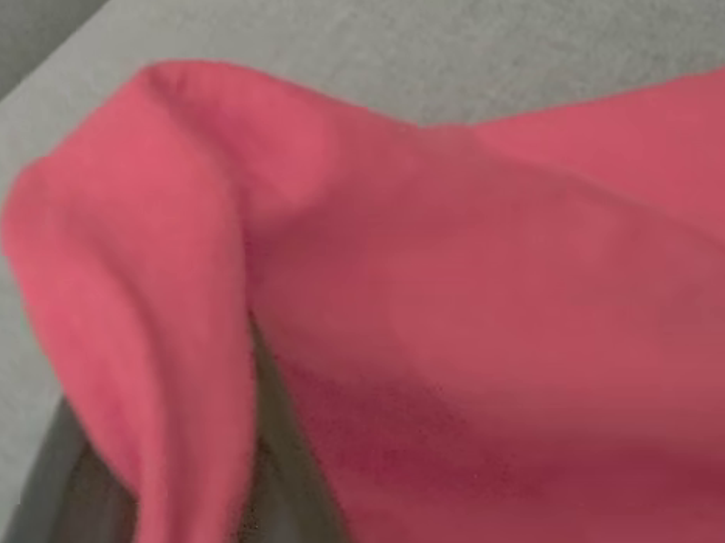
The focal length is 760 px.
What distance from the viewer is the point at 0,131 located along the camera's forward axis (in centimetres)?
24.6

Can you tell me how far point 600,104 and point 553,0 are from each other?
0.191 ft

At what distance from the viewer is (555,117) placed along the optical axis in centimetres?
18.8

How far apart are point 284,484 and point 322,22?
0.20 m

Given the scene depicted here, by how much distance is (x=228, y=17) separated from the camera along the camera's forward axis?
250mm

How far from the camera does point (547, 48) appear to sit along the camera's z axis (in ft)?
0.73

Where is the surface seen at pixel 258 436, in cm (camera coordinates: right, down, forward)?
(-1.0, 1.6, 7.4)

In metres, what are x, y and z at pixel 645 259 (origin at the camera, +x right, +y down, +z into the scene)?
(0.048, -0.003, 0.149)

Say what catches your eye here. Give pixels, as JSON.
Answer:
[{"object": "garment", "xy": [649, 357]}]

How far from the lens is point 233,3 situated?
25.5 cm

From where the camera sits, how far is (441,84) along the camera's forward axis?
0.22m

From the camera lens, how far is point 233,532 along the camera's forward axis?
69 millimetres

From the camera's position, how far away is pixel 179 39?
250mm

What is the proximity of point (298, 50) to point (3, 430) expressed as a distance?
5.54 inches
